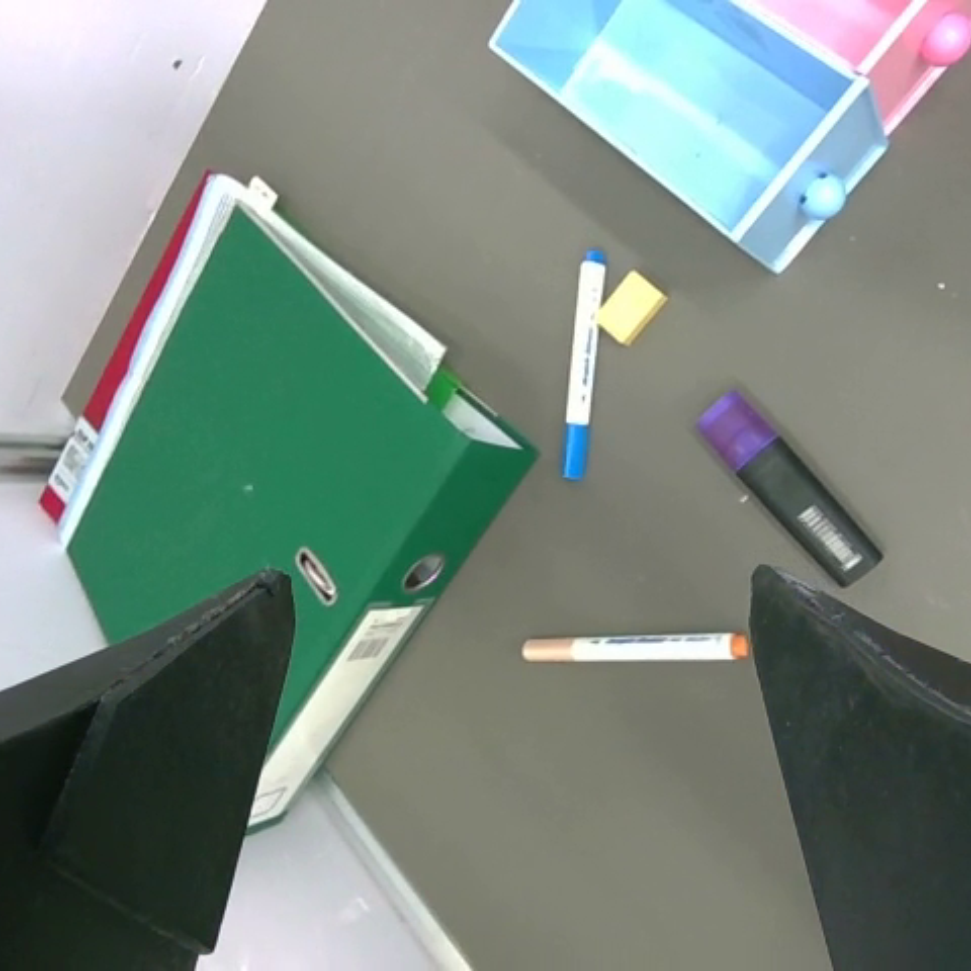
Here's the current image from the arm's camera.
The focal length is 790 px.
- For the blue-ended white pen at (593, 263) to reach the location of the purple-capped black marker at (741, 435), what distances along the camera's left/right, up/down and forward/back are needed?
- right 6.6 centimeters, down 9.5 centimeters, back 4.5 centimeters
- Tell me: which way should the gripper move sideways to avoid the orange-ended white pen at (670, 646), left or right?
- left
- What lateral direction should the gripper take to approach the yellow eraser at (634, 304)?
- right
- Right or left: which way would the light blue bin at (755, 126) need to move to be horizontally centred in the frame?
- left
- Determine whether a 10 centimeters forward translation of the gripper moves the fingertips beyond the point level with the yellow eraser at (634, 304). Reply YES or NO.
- NO
